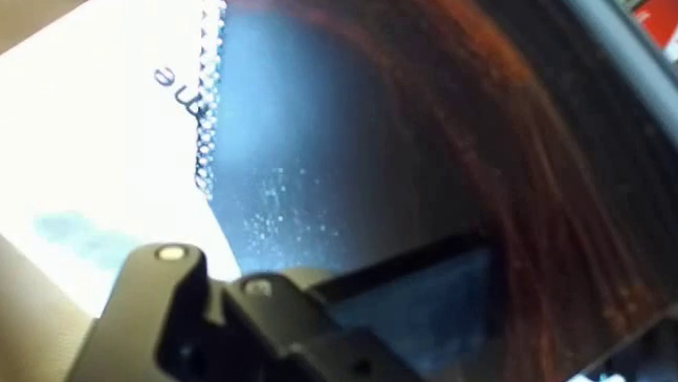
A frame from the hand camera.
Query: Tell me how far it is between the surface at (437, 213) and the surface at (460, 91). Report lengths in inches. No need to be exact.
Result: 1
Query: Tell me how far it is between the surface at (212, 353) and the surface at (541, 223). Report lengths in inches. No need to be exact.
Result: 2
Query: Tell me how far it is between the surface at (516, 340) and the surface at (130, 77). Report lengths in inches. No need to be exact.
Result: 13
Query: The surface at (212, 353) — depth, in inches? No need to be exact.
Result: 5
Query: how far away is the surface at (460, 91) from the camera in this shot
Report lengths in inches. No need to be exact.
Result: 5
